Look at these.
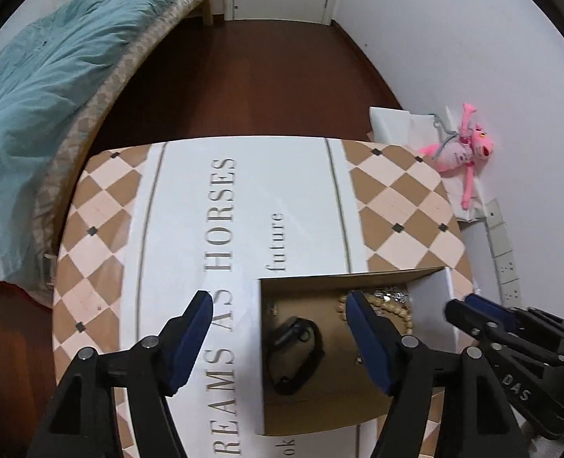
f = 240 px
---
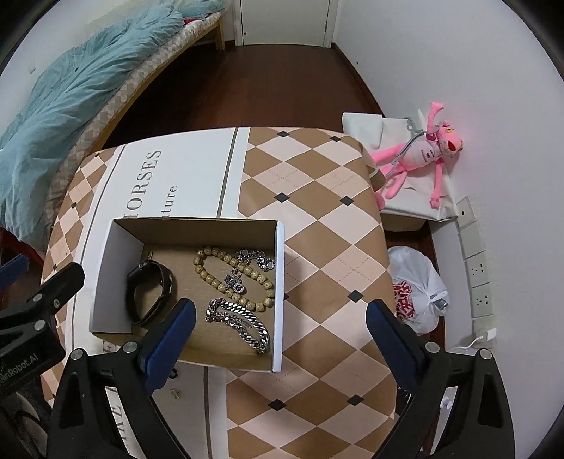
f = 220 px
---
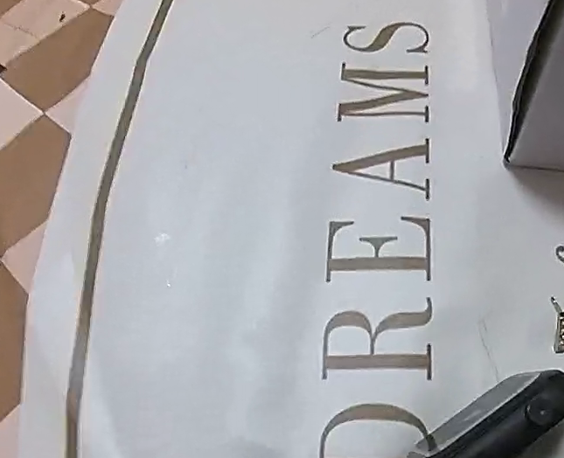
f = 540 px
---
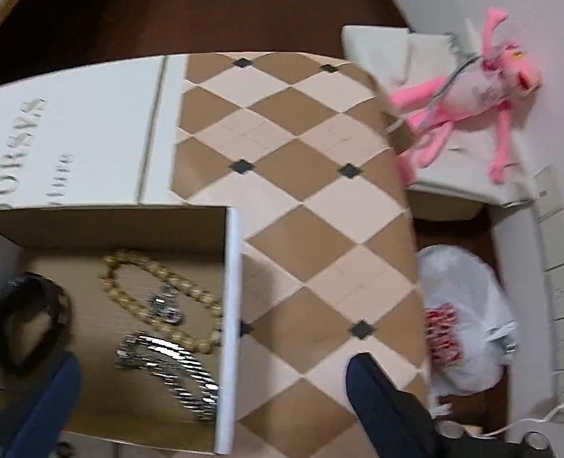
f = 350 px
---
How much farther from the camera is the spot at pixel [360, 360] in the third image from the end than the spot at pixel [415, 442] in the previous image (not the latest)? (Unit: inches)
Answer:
2.9 inches
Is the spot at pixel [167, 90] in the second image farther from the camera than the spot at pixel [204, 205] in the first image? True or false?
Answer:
True
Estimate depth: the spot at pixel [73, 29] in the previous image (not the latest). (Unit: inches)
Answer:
8.5 inches
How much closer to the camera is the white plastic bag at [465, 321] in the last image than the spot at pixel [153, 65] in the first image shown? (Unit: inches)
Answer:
22.9 inches
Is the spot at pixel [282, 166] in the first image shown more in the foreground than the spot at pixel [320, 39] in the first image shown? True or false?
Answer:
True
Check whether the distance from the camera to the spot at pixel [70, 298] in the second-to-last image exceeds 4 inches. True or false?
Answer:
True
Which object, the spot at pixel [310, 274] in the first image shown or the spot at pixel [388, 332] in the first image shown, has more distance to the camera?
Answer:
The spot at pixel [310, 274] in the first image shown
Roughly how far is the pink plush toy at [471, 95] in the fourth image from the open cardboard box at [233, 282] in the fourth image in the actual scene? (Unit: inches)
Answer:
25.2 inches
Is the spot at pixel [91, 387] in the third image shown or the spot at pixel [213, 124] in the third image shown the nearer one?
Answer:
The spot at pixel [91, 387] in the third image shown
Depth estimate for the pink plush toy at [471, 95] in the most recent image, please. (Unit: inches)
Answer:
22.5 inches
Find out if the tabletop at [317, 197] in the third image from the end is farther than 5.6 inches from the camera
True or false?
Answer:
True
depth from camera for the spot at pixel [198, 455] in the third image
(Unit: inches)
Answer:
5.2 inches
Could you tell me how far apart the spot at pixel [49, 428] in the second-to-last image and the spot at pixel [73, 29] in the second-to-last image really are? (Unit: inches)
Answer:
6.5 inches
